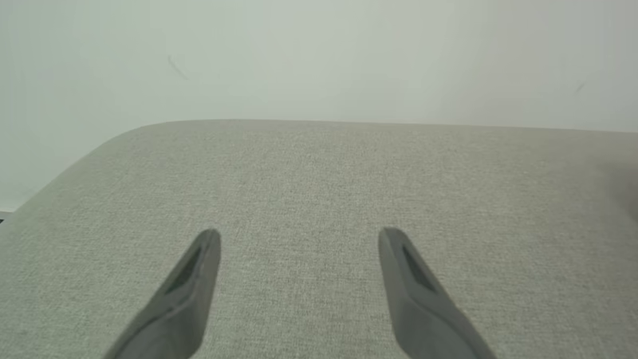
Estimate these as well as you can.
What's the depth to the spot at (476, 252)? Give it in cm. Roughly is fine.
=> 24 centimetres from the camera.
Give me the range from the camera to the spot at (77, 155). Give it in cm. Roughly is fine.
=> 71 centimetres from the camera.
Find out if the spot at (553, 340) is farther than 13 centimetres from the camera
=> yep
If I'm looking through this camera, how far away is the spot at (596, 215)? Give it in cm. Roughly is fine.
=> Looks like 27 centimetres.
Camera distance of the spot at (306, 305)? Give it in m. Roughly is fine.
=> It's roughly 0.21 metres from the lens.
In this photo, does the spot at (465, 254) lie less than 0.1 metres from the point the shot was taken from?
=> nope
